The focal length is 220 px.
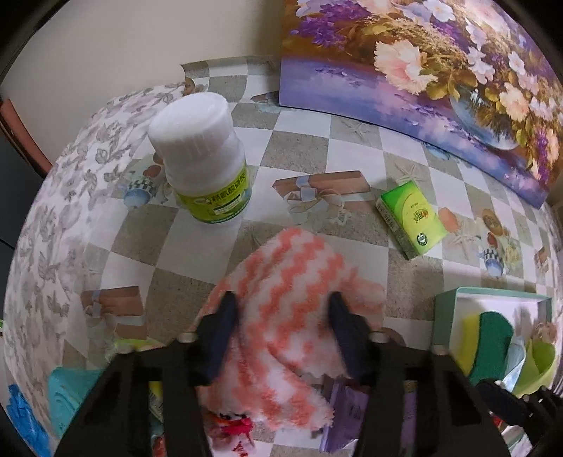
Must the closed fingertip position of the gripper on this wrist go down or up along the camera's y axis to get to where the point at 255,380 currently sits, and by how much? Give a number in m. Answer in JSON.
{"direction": "down", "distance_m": 0.031}

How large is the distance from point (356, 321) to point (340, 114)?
0.260 m

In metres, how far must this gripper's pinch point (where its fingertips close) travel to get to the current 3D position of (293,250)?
0.031

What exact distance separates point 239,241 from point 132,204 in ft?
0.450

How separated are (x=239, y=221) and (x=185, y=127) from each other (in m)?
0.103

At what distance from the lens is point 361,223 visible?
18.6 cm

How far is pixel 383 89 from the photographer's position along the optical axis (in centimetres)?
19.9

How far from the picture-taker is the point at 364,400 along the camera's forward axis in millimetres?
110

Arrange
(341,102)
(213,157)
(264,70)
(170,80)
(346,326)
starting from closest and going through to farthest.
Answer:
(346,326), (213,157), (341,102), (264,70), (170,80)

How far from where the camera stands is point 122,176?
21.4cm

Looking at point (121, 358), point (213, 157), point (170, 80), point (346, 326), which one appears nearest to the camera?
point (121, 358)

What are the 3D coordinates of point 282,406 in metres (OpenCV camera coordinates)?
(0.001, 0.079, 0.081)

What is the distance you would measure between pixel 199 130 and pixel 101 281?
18.7cm

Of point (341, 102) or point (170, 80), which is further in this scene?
point (170, 80)

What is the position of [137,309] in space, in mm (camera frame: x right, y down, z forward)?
(-127, 60, 155)

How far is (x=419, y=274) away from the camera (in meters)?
0.167

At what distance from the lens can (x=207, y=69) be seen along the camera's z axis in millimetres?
252

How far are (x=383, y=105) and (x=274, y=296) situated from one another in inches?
10.53

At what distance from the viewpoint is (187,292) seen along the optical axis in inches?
6.41

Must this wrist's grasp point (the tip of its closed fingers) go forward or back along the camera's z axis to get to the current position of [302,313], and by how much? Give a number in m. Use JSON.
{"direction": "back", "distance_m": 0.021}

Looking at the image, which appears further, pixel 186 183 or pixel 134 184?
pixel 134 184

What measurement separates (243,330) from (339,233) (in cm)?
11.8

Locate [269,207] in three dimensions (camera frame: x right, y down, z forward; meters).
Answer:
(-0.010, -0.031, 0.192)

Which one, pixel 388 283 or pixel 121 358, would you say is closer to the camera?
pixel 121 358

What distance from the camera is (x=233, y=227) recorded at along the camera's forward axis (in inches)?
7.28

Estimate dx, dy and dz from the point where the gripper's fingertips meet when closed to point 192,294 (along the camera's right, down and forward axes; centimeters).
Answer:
(-7.1, 0.8, 3.2)

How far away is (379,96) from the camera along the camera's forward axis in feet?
0.683
